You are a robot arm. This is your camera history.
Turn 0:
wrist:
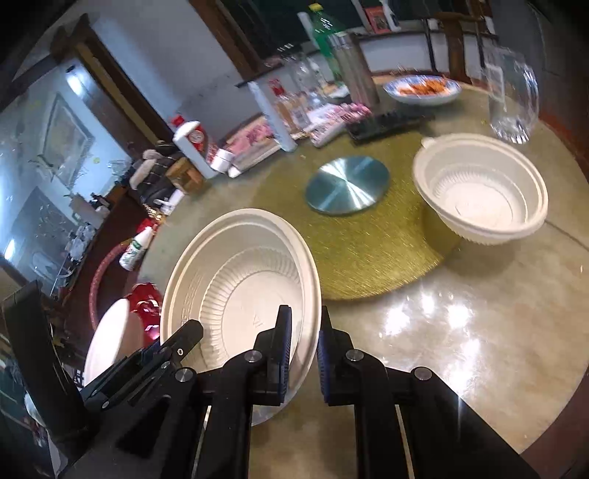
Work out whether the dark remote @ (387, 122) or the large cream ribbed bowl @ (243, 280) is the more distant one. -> The dark remote is the more distant one.
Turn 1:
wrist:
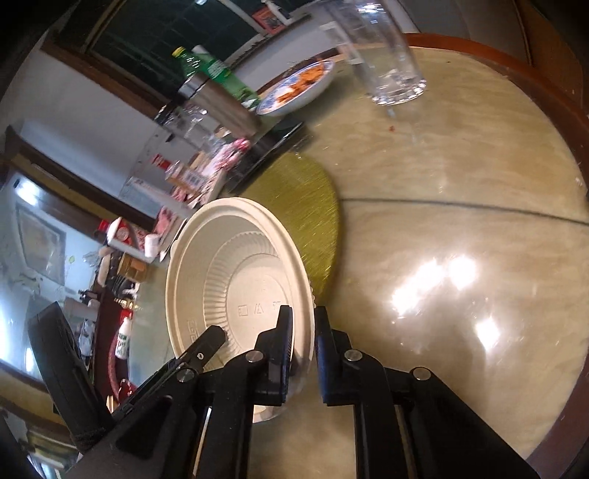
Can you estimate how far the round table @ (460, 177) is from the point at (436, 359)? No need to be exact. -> Looks like 16 centimetres.
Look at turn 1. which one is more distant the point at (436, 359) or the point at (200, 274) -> The more distant is the point at (200, 274).
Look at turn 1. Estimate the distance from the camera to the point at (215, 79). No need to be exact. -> Maybe 45 centimetres.
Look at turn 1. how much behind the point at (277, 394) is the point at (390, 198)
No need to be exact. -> My estimate is 13 centimetres.
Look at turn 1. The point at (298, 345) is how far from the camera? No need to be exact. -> Depth: 10 centimetres.
